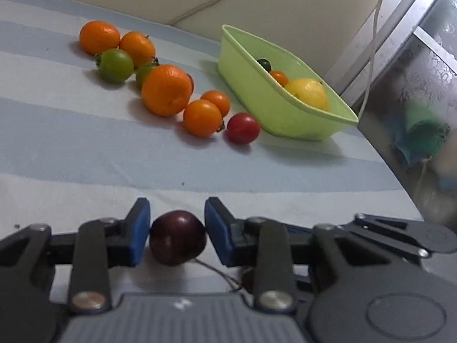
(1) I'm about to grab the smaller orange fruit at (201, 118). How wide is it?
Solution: 3.1 centimetres
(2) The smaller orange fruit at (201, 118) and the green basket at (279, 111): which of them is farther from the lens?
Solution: The green basket
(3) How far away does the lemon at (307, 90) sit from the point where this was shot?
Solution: 34.1 centimetres
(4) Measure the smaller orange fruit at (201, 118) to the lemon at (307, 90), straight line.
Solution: 16.5 centimetres
